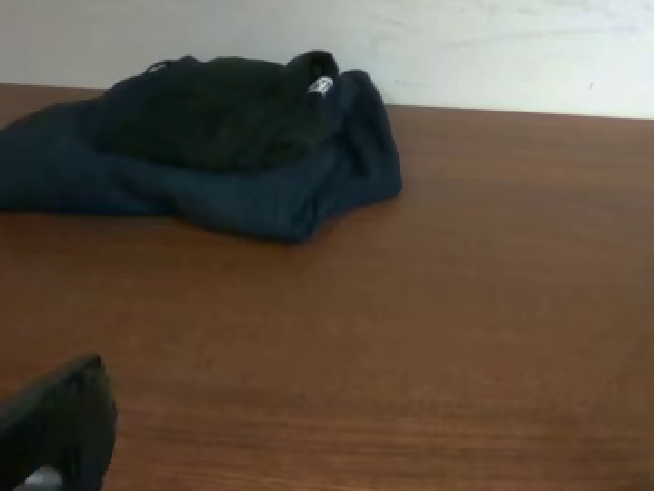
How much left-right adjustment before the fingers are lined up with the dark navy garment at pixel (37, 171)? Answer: Measured sideways from the fingers, the position of the dark navy garment at pixel (37, 171) is 25.8 cm left.
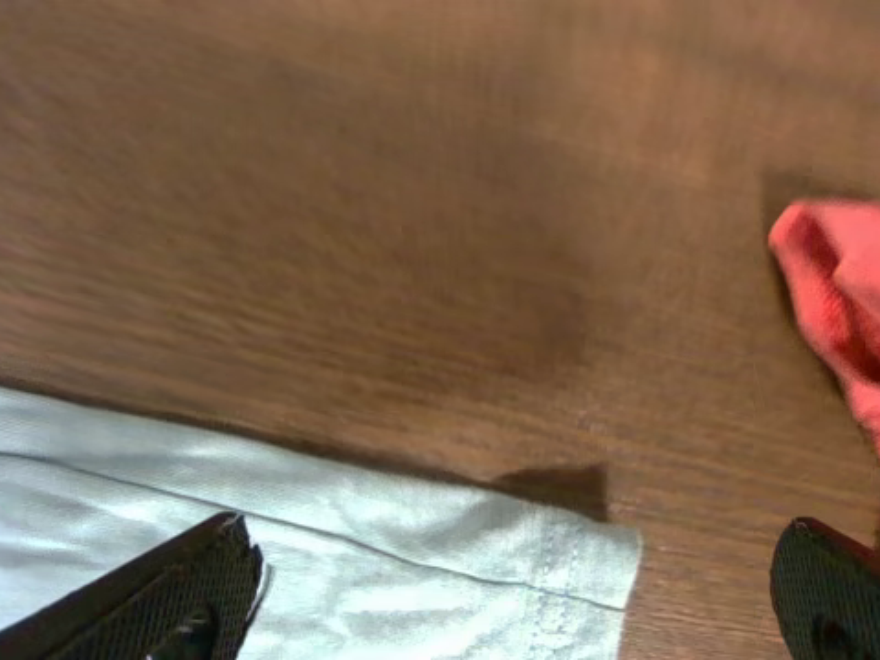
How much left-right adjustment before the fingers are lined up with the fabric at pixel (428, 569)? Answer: Measured sideways from the fingers, the position of the fabric at pixel (428, 569) is 2.0 cm left.
